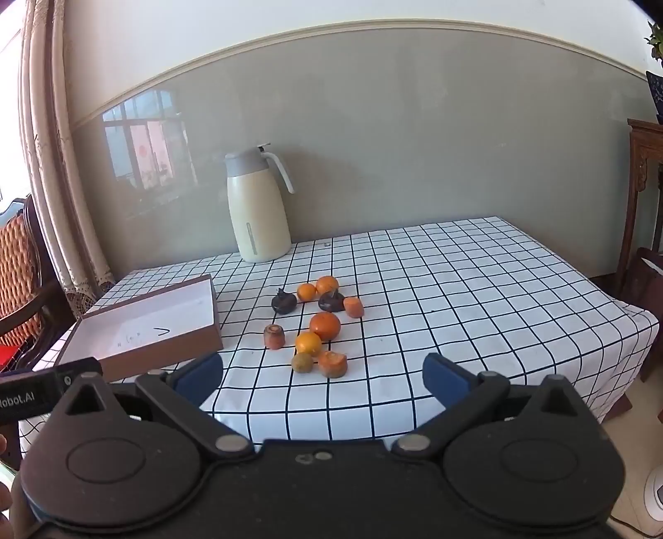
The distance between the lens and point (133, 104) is 0.67 m.
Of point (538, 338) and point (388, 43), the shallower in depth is point (538, 338).
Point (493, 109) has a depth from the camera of 0.65 m.
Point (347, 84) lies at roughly 0.65 m from the camera.
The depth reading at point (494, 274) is 0.51 m.
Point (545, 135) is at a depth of 0.66 m.
